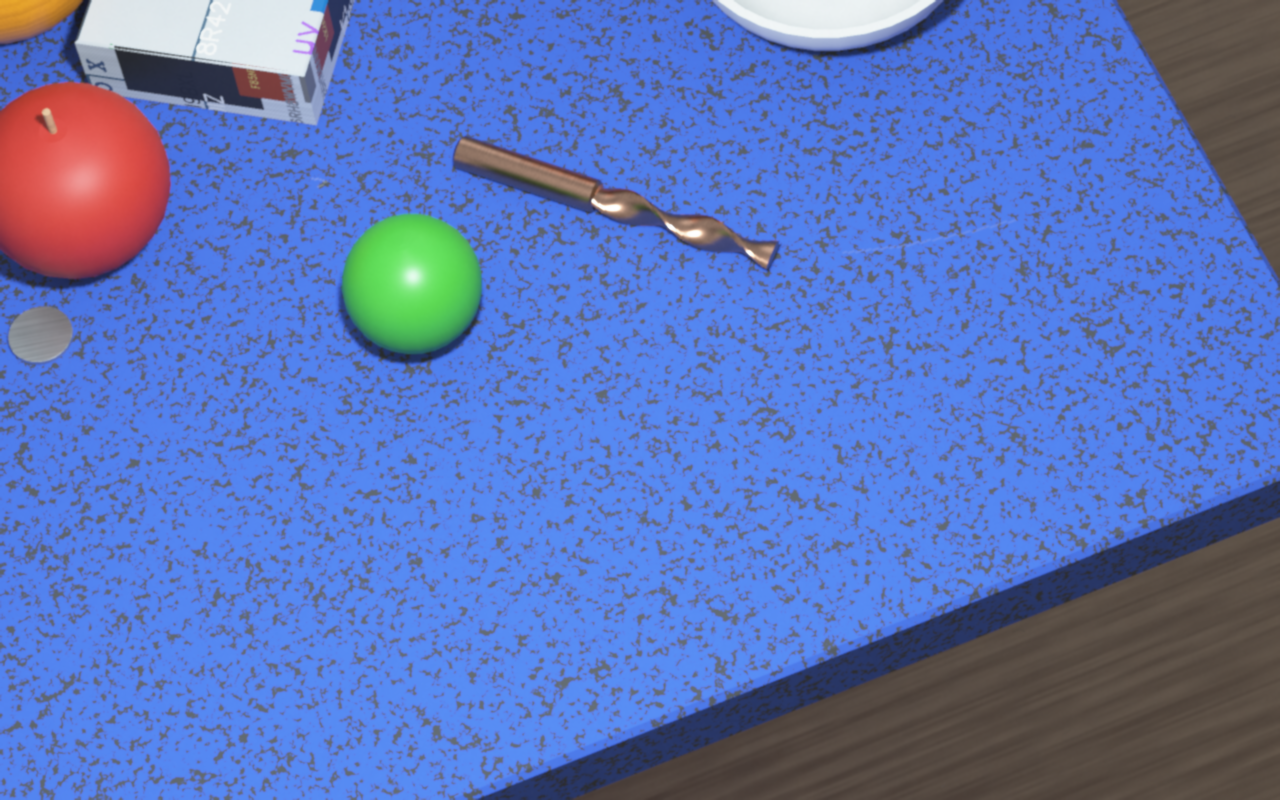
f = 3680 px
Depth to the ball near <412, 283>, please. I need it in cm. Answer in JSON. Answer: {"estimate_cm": 110.1}
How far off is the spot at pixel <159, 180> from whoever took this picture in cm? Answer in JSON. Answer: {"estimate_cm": 113.1}
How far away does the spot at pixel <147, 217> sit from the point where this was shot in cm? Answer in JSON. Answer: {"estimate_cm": 112.8}
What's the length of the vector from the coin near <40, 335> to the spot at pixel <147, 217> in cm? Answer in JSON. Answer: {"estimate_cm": 5.3}
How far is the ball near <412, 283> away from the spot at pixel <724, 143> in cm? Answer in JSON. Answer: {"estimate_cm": 12.4}
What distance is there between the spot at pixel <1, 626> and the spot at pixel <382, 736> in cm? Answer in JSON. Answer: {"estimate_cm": 12.2}
